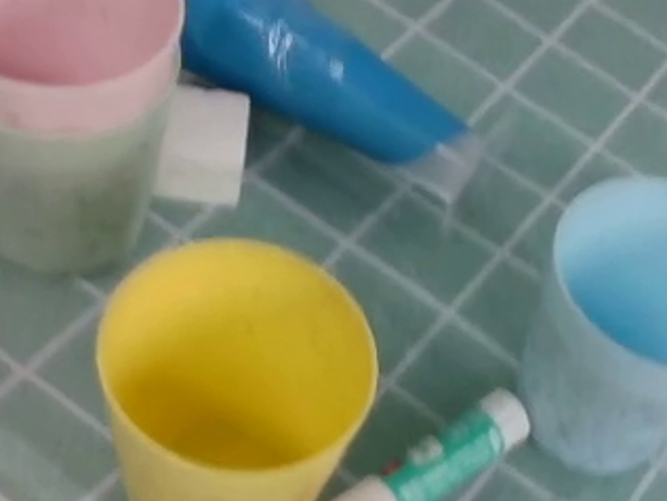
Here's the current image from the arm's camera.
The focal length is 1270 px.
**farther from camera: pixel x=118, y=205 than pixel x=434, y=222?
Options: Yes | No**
No

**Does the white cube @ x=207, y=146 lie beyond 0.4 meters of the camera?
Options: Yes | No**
Yes

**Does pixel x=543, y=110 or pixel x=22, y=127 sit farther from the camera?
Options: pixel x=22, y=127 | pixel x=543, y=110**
pixel x=543, y=110

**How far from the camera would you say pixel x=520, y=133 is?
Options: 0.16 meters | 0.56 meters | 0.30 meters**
0.56 meters

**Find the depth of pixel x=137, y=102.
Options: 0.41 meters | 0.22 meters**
0.41 meters

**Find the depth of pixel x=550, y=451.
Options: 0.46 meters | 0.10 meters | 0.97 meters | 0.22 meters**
0.46 meters

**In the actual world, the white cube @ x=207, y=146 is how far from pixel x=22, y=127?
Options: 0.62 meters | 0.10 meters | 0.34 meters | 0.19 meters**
0.10 meters

